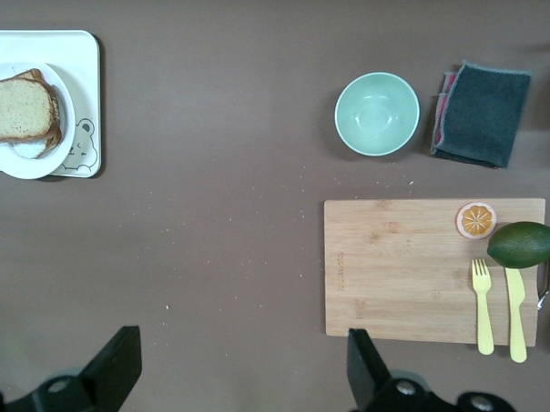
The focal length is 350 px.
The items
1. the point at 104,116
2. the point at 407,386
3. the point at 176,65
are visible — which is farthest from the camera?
the point at 104,116

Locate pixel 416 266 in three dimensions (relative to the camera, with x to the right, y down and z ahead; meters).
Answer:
(0.230, 0.098, 0.571)

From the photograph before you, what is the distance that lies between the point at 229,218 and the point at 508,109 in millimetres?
471

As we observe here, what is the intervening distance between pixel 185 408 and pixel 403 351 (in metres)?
0.449

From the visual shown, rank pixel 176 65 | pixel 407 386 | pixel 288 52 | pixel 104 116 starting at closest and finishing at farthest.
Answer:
pixel 407 386
pixel 288 52
pixel 176 65
pixel 104 116

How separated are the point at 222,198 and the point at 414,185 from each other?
32.7 centimetres

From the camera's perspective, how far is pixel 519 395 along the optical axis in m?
0.580

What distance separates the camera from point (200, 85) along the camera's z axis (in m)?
0.615

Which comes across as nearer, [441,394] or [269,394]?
[441,394]

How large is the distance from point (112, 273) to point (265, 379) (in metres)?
0.365

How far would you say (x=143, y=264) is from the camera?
67.9 cm

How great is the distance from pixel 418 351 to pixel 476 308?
0.122 meters

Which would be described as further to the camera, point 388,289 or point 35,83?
point 35,83

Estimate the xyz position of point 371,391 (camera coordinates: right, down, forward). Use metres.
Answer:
(0.032, 0.060, 0.114)

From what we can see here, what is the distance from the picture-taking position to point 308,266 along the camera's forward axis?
62.0 centimetres

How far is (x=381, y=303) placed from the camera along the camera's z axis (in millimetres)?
590

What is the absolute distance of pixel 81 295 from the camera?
0.713 m

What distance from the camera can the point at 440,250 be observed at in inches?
22.11

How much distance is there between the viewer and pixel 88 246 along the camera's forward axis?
2.284 feet

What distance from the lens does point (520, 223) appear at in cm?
50.0

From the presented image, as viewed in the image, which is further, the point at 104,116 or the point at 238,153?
the point at 104,116

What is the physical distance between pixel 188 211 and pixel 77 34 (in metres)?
0.382

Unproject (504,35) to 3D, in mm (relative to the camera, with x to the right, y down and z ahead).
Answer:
(339, -252, 521)
